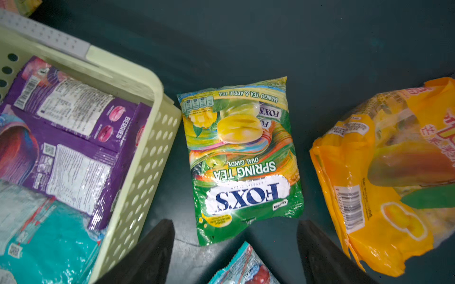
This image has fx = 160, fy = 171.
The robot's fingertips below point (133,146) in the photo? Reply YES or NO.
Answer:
YES
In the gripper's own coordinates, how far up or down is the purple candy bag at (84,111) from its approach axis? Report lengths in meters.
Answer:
up by 0.037
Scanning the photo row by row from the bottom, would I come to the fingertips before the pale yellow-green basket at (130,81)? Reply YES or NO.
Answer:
YES
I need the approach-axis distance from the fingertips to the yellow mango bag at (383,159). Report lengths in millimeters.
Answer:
78
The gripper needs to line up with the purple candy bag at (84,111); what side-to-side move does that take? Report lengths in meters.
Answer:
left by 0.157
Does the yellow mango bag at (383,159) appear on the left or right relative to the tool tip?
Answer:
right
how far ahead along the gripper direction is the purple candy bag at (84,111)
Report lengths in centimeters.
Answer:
9.7
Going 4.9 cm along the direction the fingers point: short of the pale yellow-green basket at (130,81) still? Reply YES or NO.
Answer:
YES
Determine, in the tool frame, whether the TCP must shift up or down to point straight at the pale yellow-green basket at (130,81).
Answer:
up
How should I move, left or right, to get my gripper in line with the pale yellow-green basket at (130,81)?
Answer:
left
